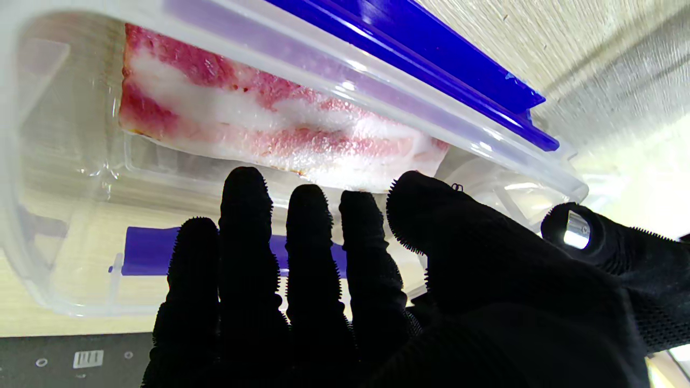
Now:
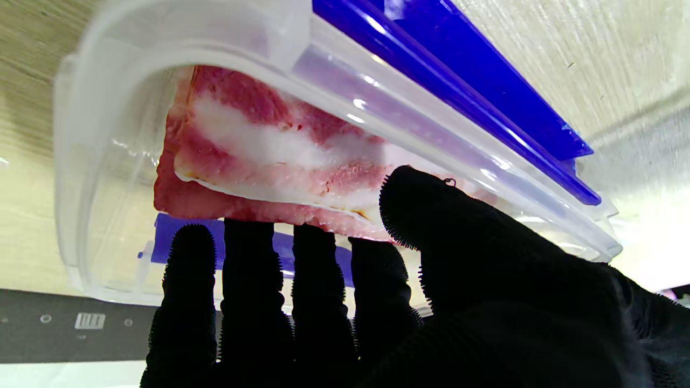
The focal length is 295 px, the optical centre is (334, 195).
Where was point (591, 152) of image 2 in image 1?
[542, 100]
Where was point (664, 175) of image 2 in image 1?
[630, 122]
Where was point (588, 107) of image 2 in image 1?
[535, 59]
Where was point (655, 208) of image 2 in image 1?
[630, 158]
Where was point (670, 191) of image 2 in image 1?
[641, 137]
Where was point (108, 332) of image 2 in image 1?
[109, 368]
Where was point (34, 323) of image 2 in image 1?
[30, 368]
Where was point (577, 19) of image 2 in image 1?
out of view
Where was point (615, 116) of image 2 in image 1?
[564, 65]
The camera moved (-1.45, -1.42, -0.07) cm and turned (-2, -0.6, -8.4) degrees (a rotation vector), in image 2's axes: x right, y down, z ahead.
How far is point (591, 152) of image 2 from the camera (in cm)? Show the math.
Same point in image 1: (542, 100)
Lens distortion: small
Without the rotation = (542, 100) rotated by (2, 0.6, 8.4) degrees = (561, 120)
Parallax in y = 120 - 152 = -32 px
Pixels from centre = 120 - 195 = -75 px
Depth = (focal length * move down - pixels from centre * move ahead) / parallax = (295 * (-1.42) - (-75) * (-0.07)) / (-32) = (-418.9 - 5.25) / (-32) = -424.15 / (-32) = 13.3 cm
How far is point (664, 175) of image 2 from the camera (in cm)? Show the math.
Same point in image 1: (630, 122)
Lens distortion: too large to triangulate
Depth ~ 21.0 cm
